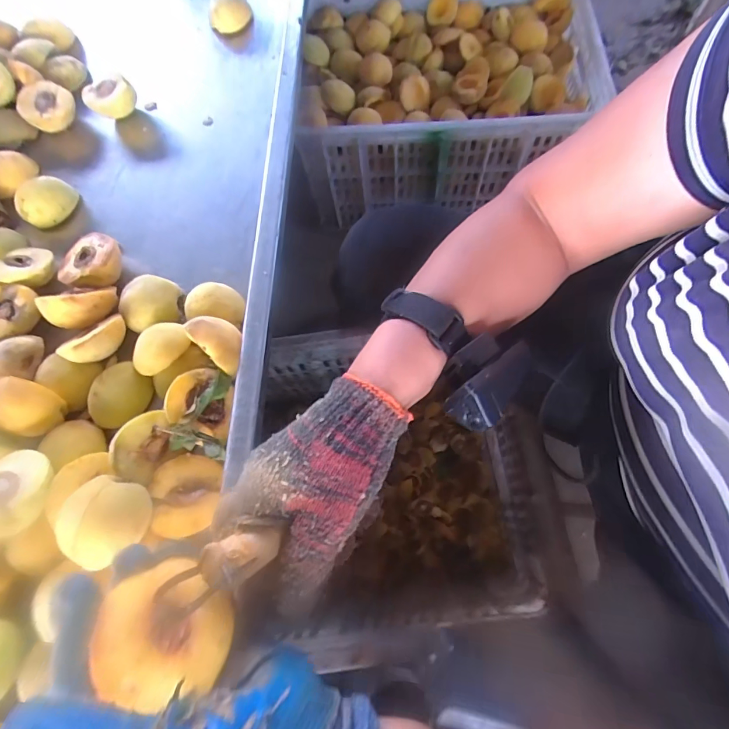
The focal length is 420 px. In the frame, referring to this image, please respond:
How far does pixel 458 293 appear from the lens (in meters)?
0.27

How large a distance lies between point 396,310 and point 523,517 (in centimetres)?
39.0

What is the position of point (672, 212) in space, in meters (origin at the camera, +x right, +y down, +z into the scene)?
(0.181, -0.090, 0.239)

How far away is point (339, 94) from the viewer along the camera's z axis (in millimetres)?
663

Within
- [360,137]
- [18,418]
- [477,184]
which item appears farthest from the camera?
[477,184]

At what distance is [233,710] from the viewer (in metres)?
0.18

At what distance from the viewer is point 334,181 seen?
0.75 m

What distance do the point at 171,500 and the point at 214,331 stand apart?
0.14 meters

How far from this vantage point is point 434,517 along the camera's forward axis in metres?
0.67

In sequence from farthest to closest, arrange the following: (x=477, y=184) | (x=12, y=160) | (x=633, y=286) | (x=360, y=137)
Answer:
(x=477, y=184) → (x=360, y=137) → (x=12, y=160) → (x=633, y=286)

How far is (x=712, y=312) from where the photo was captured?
21.6 cm

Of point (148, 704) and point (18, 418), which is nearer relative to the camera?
point (148, 704)

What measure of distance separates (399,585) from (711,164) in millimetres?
620

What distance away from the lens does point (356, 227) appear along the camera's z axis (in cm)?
38.7

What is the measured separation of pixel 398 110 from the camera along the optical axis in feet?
2.31

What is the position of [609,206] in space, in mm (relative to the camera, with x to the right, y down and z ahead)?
(150, -98, 249)

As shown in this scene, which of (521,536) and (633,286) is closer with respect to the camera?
(633,286)

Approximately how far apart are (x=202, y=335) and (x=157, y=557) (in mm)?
166

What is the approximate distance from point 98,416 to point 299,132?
1.671 ft

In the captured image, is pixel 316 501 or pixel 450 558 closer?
pixel 316 501

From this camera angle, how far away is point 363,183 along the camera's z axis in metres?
0.77

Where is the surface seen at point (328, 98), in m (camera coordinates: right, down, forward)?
(-0.061, -0.448, 0.666)

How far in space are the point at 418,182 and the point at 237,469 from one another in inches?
25.60
